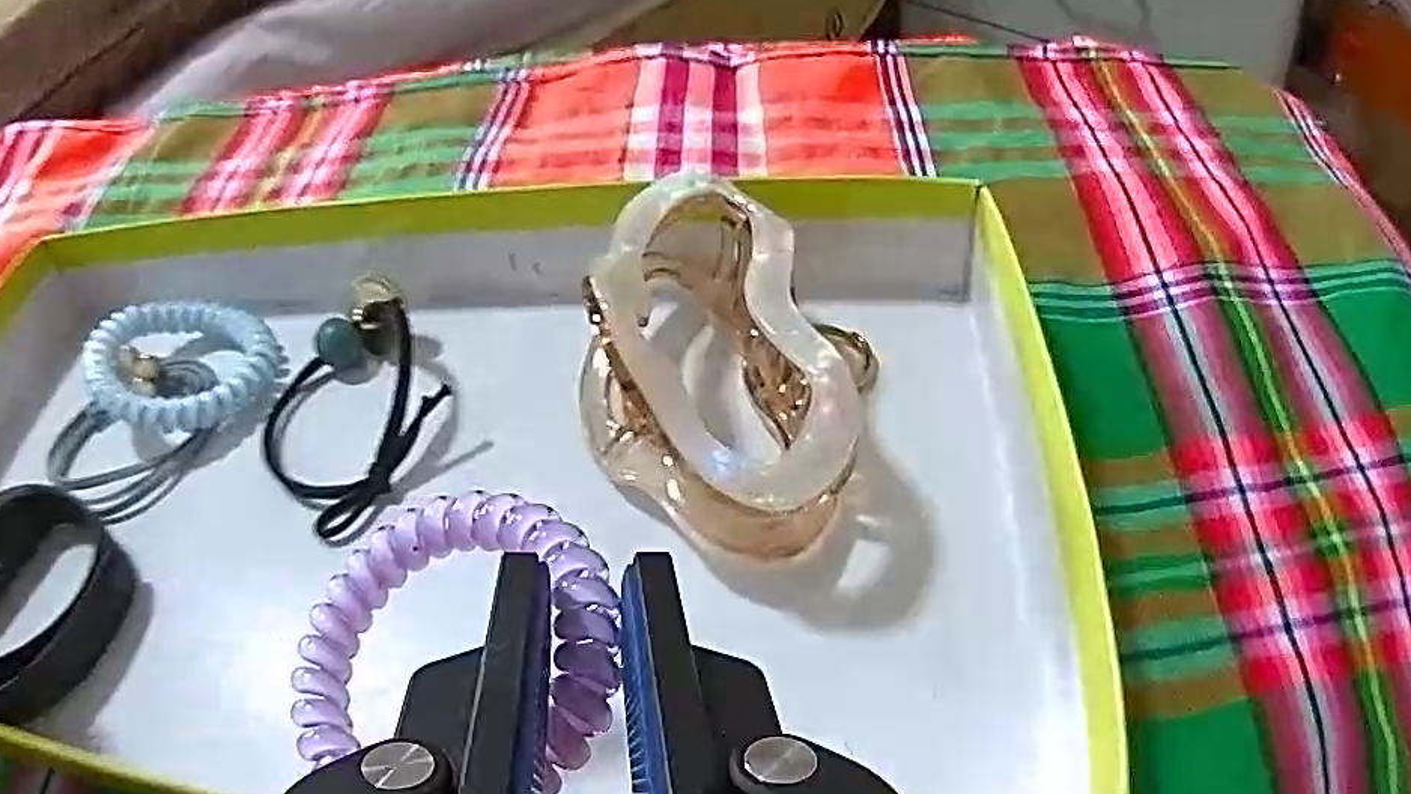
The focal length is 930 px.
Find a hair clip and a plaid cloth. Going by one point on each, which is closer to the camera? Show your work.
Hair clip: at (703, 241), depth ≈ 21.1 cm
Plaid cloth: at (1347, 647), depth ≈ 13.3 cm
Compare the depths: 13.3 < 21.1
Answer: plaid cloth
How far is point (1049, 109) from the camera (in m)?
0.268
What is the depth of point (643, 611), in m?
0.102
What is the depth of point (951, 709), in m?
0.149
